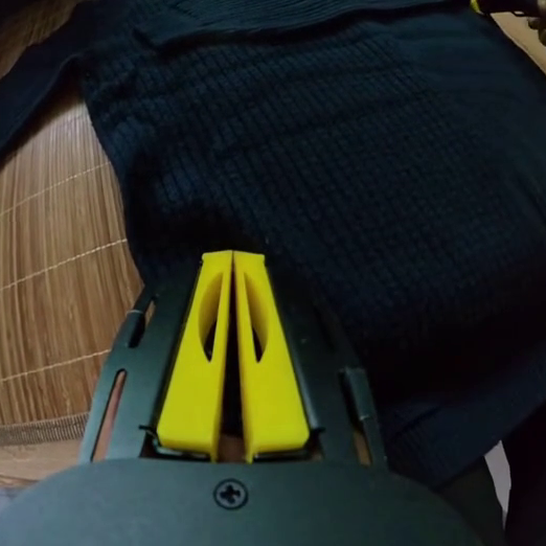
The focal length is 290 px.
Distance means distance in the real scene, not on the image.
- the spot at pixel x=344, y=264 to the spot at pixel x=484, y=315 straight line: 11.8 cm
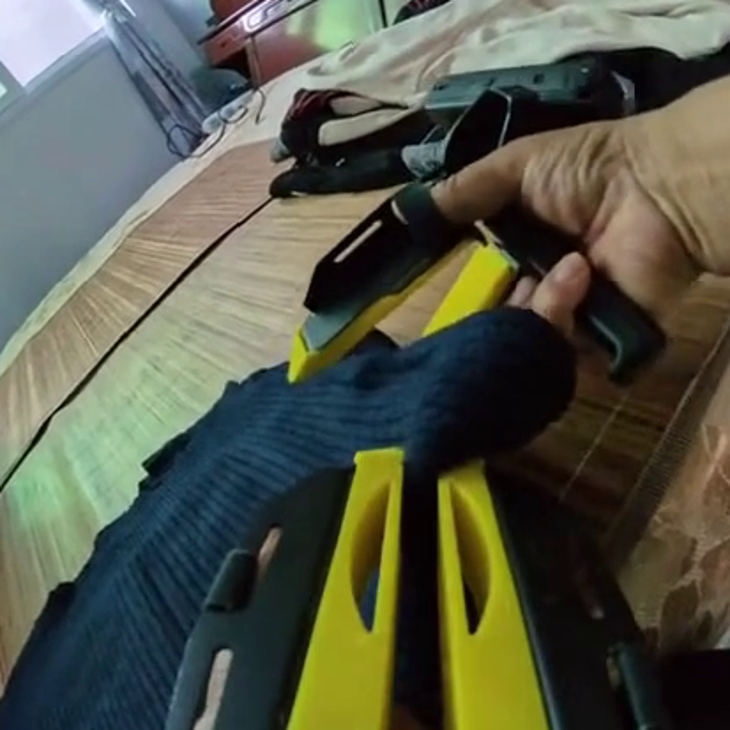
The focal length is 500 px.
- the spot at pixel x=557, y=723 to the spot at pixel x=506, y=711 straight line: 0.8 cm
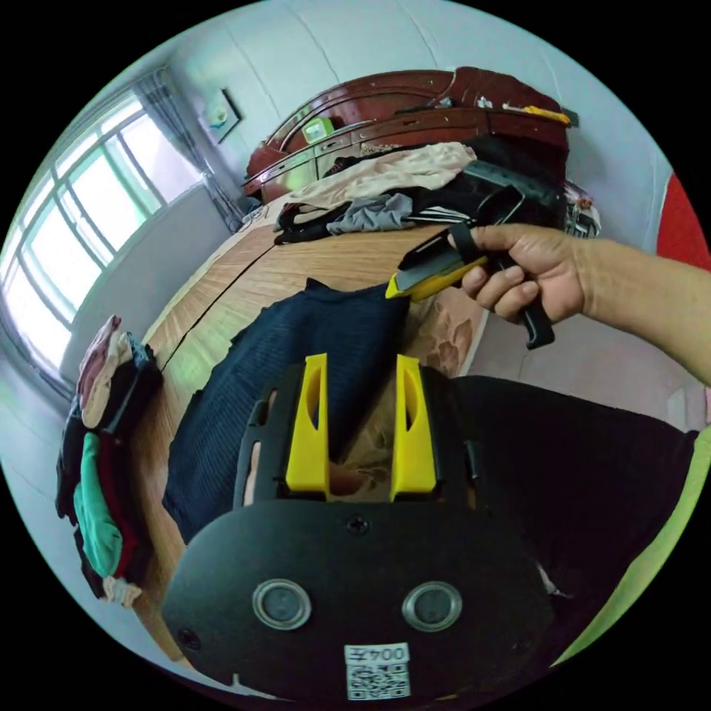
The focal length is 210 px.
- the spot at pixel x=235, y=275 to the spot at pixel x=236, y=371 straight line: 71.2 cm
